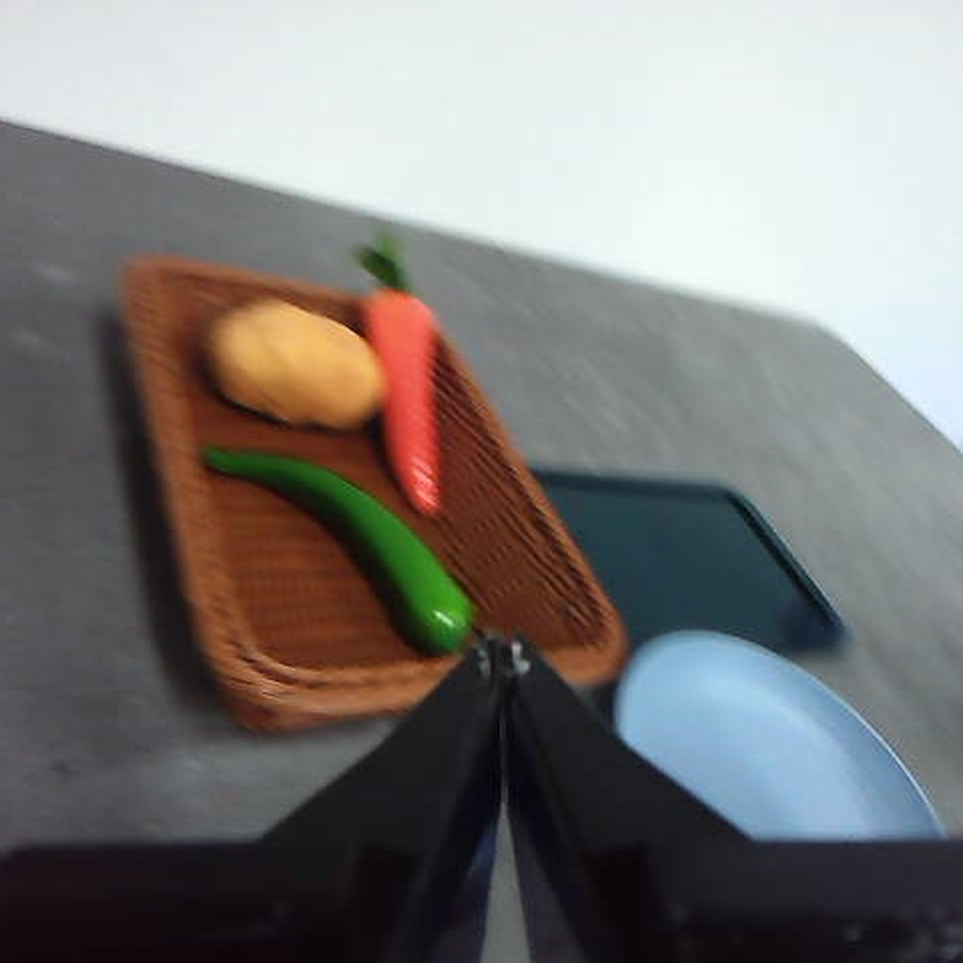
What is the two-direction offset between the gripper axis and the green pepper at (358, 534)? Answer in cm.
left: 7.0 centimetres and down: 10.5 centimetres

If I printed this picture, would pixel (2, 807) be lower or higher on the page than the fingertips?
lower

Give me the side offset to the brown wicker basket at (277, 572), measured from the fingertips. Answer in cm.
left: 10.4 centimetres

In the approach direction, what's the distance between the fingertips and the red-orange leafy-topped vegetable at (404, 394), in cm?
about 38.6 centimetres

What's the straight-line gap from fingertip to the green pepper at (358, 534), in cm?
about 31.3 centimetres

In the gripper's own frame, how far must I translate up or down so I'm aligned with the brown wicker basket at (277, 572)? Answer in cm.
down: 11.6 centimetres

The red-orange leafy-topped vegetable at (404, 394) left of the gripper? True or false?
true

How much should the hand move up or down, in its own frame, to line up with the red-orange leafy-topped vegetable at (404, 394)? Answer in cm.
down: 6.2 centimetres

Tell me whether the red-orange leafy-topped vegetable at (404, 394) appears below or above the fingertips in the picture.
above

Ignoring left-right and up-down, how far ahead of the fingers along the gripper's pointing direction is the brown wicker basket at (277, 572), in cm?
about 26.7 centimetres

